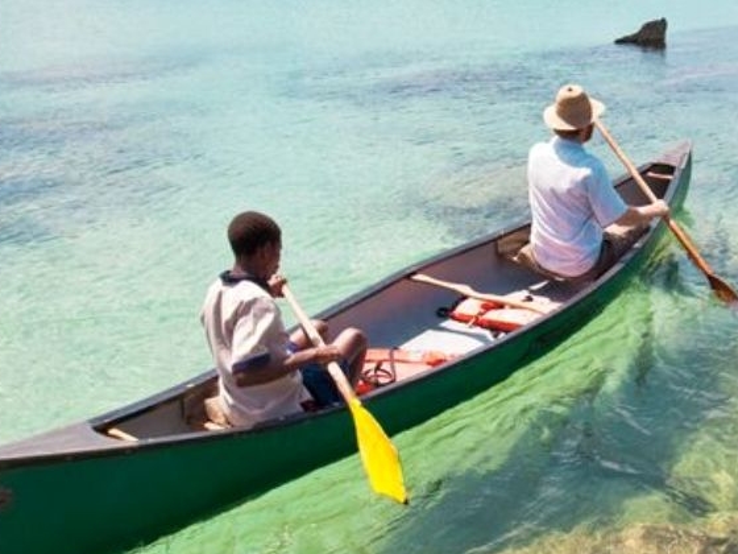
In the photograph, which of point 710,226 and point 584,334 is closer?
point 584,334

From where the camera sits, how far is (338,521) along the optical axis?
8391mm

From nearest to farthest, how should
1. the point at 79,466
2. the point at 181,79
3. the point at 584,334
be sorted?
the point at 79,466
the point at 584,334
the point at 181,79

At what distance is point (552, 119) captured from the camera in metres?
9.72

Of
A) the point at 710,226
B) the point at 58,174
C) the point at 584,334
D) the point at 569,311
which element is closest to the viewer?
the point at 569,311

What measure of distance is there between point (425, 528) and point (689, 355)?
400cm

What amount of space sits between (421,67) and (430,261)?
22.3 meters

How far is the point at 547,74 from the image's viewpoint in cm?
2981

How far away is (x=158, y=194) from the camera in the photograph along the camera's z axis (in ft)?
61.0

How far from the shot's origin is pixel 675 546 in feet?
24.2

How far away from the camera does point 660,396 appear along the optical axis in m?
9.79

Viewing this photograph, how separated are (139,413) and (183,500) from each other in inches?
27.7

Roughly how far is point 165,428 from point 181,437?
820 millimetres

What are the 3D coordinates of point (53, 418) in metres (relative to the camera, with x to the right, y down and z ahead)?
(-2.91, 1.33, 10.68)

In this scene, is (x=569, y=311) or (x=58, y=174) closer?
(x=569, y=311)

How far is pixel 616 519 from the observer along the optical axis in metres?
7.90

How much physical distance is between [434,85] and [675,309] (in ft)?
59.2

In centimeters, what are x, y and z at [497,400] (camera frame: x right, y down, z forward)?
(126, 121, 998)

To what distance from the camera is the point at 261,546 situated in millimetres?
8195

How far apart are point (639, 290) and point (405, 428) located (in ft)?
16.4

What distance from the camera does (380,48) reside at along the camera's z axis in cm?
3718

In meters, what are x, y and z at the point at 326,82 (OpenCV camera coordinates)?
(-1.15, -5.64, 30.19)

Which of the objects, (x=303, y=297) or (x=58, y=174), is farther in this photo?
(x=58, y=174)
